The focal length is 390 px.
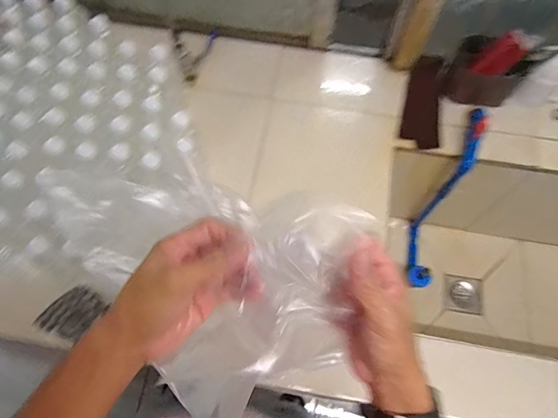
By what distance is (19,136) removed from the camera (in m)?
0.679

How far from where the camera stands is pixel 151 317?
0.310 metres

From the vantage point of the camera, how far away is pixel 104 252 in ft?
1.476

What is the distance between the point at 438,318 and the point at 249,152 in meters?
0.720

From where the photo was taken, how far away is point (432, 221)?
121.5 centimetres

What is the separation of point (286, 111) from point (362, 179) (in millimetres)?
242

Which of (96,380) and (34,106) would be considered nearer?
(96,380)

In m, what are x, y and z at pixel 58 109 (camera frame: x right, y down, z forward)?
(-0.391, -0.177, 0.700)

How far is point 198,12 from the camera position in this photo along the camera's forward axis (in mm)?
939

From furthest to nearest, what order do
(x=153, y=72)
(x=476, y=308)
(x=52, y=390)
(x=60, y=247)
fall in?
1. (x=476, y=308)
2. (x=153, y=72)
3. (x=60, y=247)
4. (x=52, y=390)

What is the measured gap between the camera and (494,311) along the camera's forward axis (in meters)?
1.112

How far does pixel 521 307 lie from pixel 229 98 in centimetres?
97.7

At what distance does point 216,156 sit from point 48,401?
62.1 cm

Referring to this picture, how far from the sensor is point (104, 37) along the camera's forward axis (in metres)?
0.774

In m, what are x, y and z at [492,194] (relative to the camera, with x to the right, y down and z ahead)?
(0.567, -0.039, 1.046)

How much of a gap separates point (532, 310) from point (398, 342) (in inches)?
40.16

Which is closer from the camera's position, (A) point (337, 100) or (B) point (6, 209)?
(B) point (6, 209)

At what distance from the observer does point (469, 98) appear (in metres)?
0.907

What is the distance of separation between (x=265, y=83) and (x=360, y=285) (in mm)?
733

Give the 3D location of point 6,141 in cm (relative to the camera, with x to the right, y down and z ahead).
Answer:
(-46.6, -11.5, 67.4)

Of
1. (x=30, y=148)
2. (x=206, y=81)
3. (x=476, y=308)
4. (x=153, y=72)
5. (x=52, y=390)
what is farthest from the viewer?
(x=476, y=308)

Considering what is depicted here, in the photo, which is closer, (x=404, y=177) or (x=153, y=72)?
(x=153, y=72)

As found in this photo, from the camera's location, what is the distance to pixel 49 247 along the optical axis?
60.1cm
